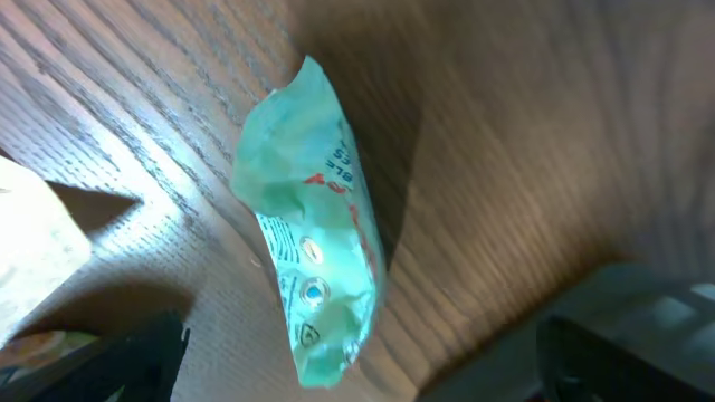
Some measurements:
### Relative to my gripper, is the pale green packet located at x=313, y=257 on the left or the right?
Left.

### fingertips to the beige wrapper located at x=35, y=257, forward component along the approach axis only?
4.5 centimetres.

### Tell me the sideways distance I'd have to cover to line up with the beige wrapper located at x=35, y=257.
Left 12.6 centimetres.

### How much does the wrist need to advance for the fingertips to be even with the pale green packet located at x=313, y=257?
5.1 centimetres.

